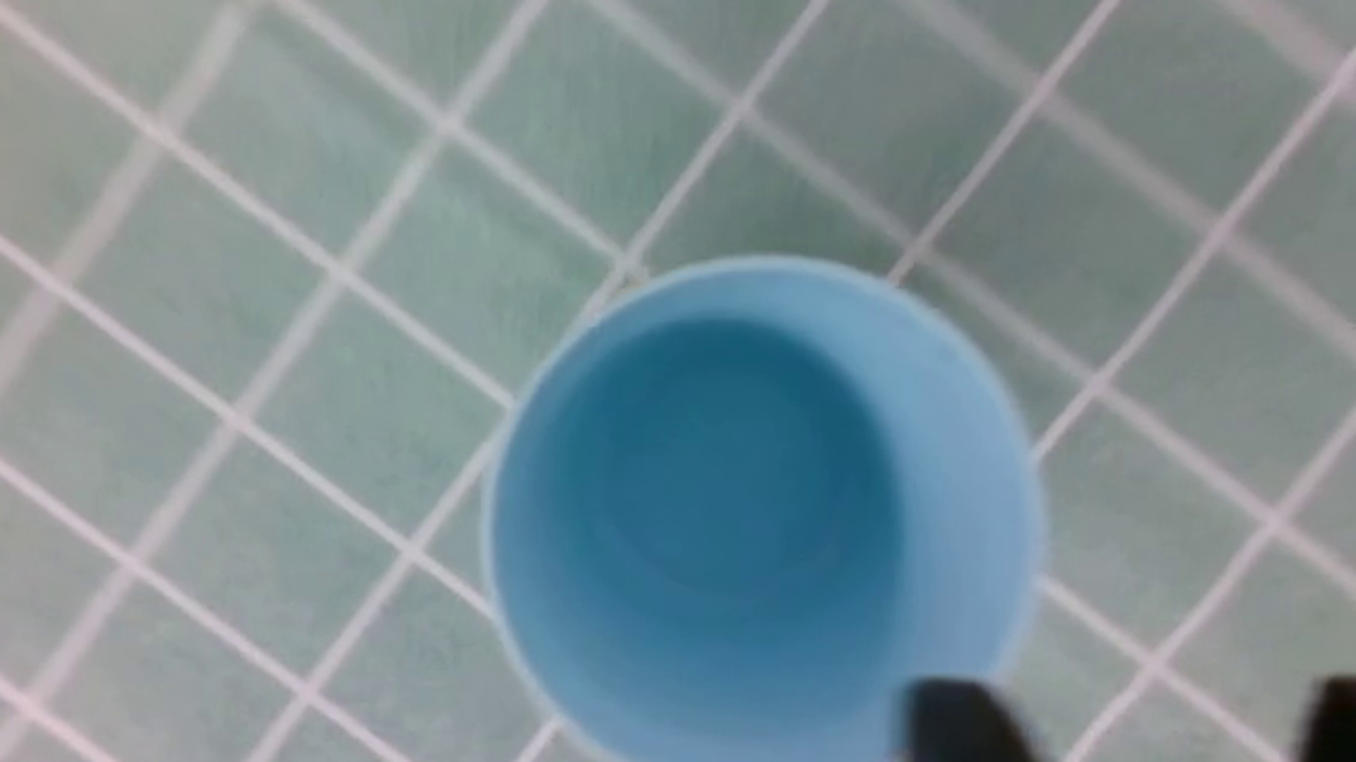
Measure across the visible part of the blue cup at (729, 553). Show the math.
Actual size ≈ 8.7 cm
Opposite edges: (554, 712), (966, 341)
Size in pixels = √((966 − 554)² + (712 − 341)²) = 554 px
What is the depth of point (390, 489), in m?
0.32
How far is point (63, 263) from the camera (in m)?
0.32
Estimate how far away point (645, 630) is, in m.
0.28
